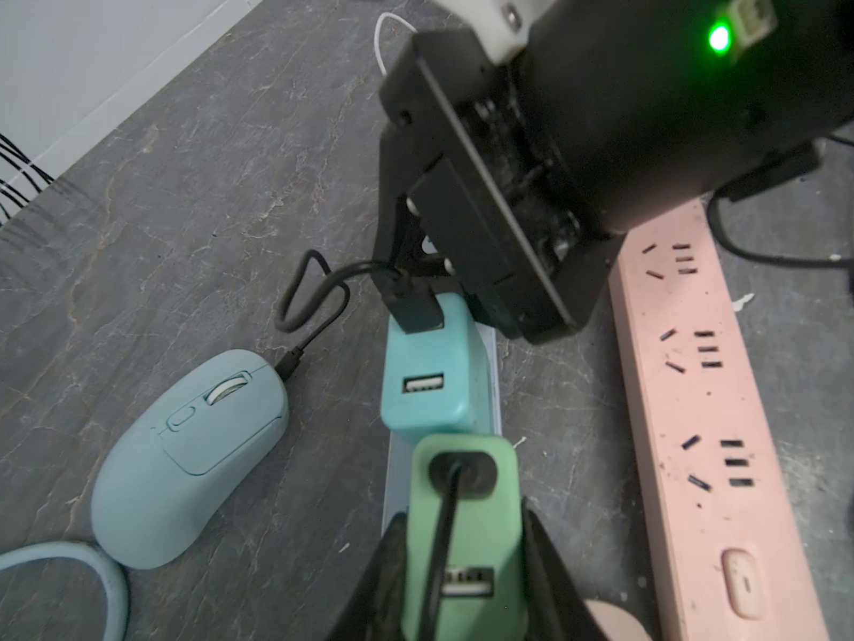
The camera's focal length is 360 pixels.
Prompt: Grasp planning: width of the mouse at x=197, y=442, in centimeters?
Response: 5.6cm.

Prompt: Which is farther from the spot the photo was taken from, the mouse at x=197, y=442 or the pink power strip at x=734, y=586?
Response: The mouse.

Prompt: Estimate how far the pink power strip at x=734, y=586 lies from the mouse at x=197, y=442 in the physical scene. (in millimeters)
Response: 222mm.

